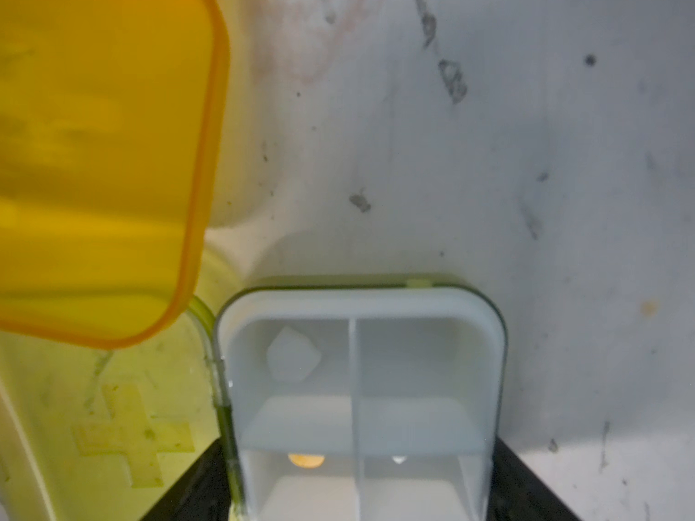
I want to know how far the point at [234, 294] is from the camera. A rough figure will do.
0.09 meters
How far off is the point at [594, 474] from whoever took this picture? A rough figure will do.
0.10 meters
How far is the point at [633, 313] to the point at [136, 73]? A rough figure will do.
0.13 meters
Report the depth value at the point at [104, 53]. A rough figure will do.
0.06 meters
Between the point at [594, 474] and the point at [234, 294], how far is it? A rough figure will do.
0.12 meters
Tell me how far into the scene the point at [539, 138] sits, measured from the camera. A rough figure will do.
0.07 meters
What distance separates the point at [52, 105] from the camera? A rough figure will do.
0.07 meters
